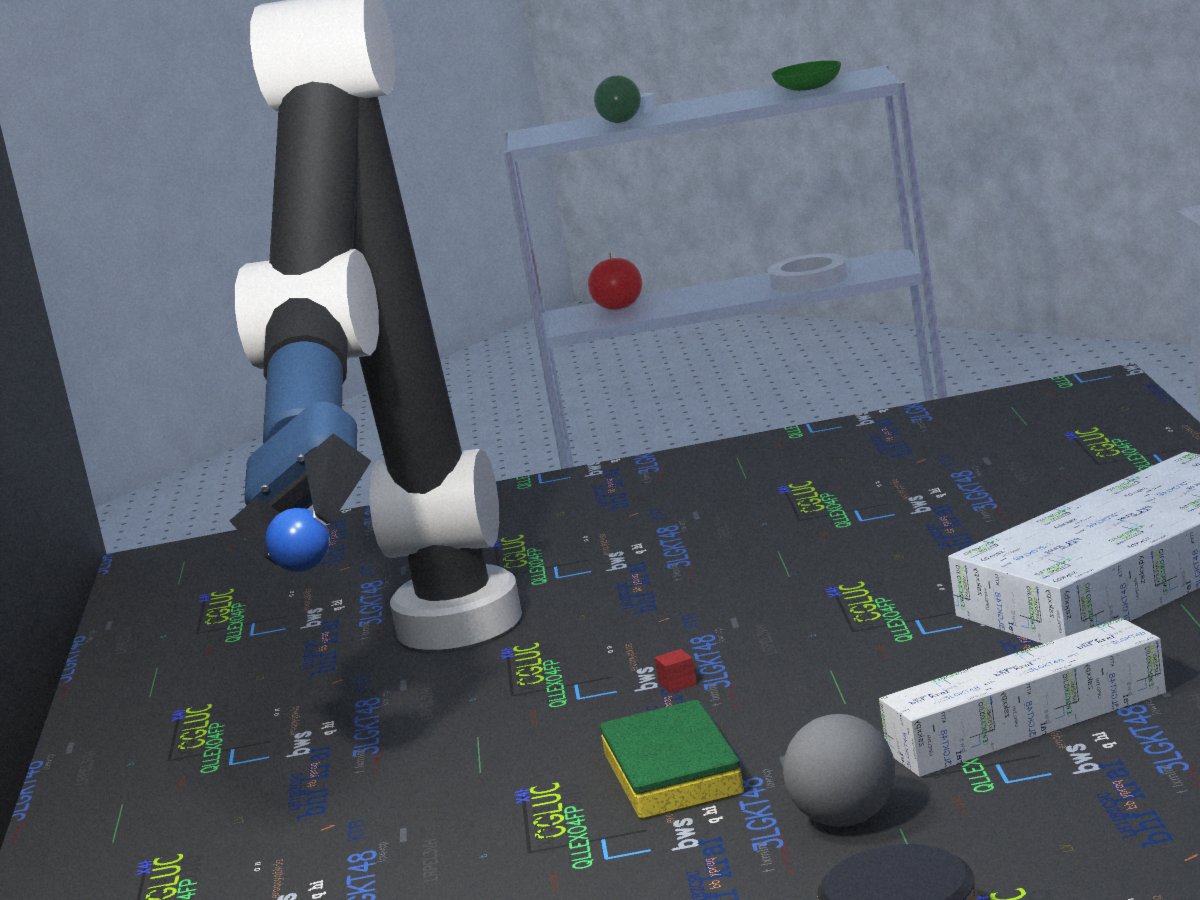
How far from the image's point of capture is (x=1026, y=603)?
166.3cm

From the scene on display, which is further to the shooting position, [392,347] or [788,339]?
[788,339]

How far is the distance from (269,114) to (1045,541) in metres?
3.770

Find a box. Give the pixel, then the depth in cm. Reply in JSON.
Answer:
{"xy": [1022, 696], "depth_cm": 151.8}

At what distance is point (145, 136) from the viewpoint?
5028 millimetres

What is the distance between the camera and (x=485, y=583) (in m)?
1.854

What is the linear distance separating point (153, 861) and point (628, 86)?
80.00 inches

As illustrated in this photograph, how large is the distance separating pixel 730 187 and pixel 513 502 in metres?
3.447

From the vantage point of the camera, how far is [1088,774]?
1.471 metres

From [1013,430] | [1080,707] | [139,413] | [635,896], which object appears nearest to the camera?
[635,896]

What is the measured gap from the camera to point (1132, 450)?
78.69 inches

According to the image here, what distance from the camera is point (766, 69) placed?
17.451 feet

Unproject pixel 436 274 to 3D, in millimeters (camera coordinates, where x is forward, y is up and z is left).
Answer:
(5646, 407, 379)

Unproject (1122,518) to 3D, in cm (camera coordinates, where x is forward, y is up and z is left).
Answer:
(172.9, -4.9, -37.1)

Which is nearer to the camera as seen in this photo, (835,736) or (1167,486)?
(835,736)

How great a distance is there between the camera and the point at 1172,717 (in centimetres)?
152.4

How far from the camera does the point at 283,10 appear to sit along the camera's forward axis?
1.670 metres

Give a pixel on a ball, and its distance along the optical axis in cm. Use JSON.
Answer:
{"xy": [297, 540], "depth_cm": 149.5}

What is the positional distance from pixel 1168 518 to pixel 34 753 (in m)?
0.835
